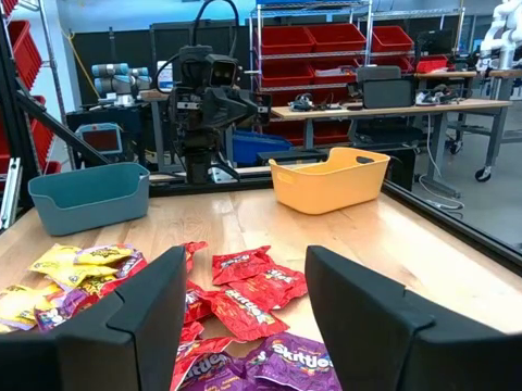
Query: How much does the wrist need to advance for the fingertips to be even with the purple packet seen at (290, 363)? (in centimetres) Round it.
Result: Roughly 12cm.
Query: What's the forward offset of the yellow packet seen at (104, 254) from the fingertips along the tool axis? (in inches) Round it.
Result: Roughly 13in.
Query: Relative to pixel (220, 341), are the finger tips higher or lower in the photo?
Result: Higher.
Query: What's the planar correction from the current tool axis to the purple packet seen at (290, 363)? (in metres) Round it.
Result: Right: 0.05m and down: 0.17m.
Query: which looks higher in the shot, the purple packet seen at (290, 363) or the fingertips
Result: The fingertips.
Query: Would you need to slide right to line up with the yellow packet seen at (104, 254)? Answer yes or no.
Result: No.
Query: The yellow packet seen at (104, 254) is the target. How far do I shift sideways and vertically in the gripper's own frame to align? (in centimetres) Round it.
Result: Left: 16cm and down: 18cm.
